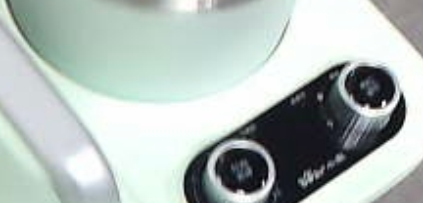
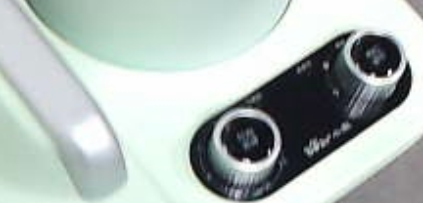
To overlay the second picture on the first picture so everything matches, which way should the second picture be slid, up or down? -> Down.
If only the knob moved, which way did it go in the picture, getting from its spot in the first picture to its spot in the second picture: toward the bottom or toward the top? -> Toward the top.
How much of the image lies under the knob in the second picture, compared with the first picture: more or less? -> More.
